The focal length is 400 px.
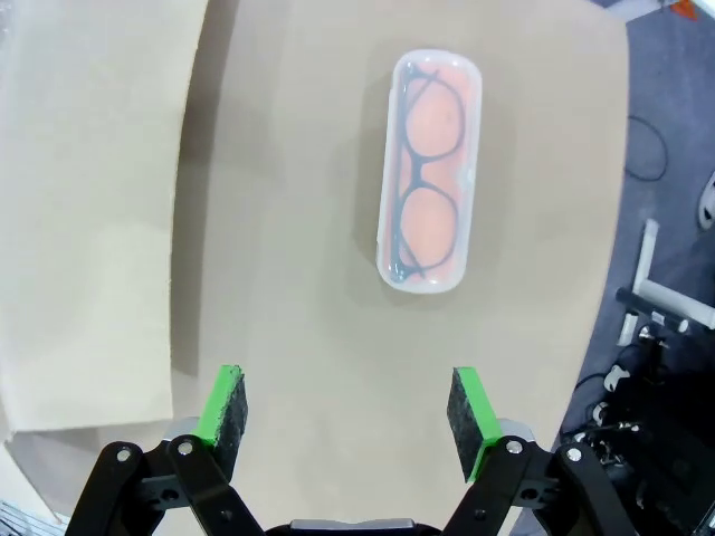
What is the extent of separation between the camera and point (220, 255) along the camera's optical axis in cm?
27.7

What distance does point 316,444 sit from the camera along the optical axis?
1.049 ft

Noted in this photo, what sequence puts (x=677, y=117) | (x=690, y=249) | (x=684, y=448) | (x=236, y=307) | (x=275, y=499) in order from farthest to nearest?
(x=690, y=249) > (x=677, y=117) > (x=684, y=448) > (x=275, y=499) > (x=236, y=307)

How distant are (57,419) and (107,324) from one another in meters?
0.08

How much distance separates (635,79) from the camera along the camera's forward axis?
1.07 metres

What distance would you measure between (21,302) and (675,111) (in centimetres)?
179.3

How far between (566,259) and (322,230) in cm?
19.5

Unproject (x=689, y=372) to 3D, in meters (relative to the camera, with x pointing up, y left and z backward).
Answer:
(-0.420, -1.435, -1.296)

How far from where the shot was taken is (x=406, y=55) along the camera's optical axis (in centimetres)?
25.2

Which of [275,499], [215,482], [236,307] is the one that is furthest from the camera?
[275,499]

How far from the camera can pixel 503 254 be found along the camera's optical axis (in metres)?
0.29

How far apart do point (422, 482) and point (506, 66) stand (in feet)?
1.18

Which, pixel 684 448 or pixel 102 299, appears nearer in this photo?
pixel 102 299

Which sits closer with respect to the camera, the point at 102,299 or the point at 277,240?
the point at 102,299

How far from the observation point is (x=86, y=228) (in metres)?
0.20

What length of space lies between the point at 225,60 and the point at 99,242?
150 mm

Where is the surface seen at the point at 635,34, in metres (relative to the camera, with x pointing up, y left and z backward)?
(0.876, -1.005, -1.030)

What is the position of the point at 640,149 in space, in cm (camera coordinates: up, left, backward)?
(44.3, -98.9, -112.8)

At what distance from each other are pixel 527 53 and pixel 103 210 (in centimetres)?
31.4

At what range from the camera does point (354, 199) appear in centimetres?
27.6

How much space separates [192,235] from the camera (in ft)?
0.89

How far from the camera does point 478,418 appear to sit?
0.11 metres

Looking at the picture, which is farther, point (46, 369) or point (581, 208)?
point (581, 208)
